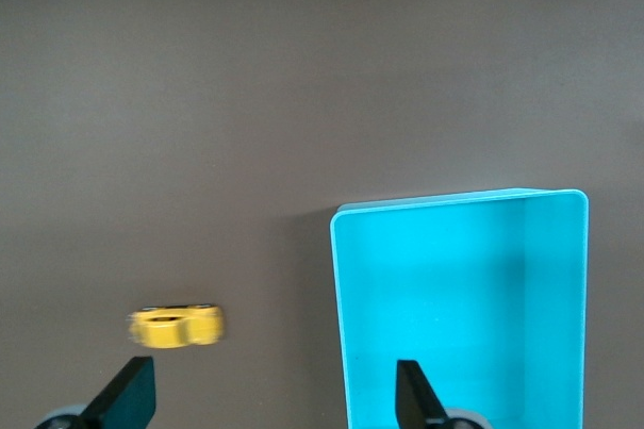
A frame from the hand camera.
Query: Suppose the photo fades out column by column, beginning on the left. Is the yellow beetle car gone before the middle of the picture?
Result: yes
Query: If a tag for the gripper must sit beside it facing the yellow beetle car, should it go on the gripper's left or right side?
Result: left
